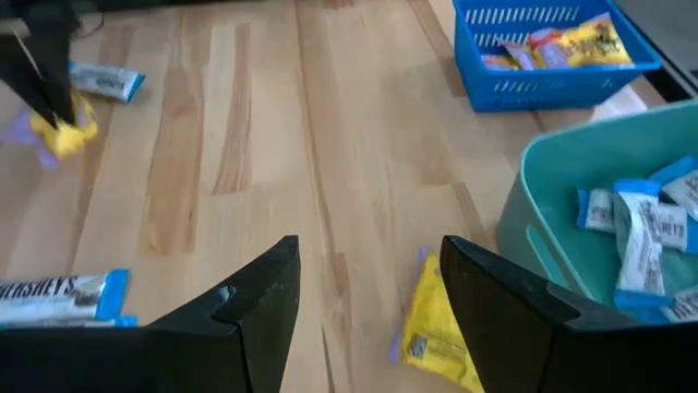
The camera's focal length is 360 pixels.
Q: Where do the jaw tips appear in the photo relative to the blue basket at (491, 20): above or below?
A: Below.
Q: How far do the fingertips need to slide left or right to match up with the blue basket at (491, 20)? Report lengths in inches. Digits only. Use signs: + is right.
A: 5.3
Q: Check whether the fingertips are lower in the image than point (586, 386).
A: No.
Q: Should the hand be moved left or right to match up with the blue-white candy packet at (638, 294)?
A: right
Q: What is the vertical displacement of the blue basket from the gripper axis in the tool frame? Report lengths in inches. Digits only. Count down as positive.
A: -3.8
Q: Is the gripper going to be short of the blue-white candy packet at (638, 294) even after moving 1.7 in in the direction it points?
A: Yes.
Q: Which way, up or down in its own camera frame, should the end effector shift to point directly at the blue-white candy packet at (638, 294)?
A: down
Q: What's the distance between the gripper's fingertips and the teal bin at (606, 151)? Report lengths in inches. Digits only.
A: 9.0
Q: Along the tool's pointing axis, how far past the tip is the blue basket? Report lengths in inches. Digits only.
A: 11.9
